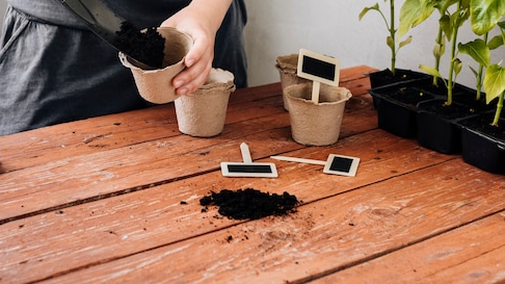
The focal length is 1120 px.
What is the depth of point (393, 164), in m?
1.361
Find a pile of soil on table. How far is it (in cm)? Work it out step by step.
Location: (250, 204)
Edge pixels: (201, 202), (298, 204)
Size in the image = sqrt((298 - 201)^2 + (204 - 202)^2) = 97 px
Physical size ≈ 10.8 cm
Distance = focal length * physical size / size in the image = 1120 * 10.8 / 97 = 124.7 cm
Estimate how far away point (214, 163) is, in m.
1.351
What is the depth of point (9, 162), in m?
1.350
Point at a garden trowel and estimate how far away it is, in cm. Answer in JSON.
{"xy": [90, 7], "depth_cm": 133.7}
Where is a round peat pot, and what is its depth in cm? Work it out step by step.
Location: (164, 75)
Edge pixels: (142, 97), (183, 32)
Size in the image = sqrt((183 - 142)^2 + (97 - 32)^2) = 77 px
Physical size ≈ 9.0 cm
Distance = focal length * physical size / size in the image = 1120 * 9.0 / 77 = 130.9 cm
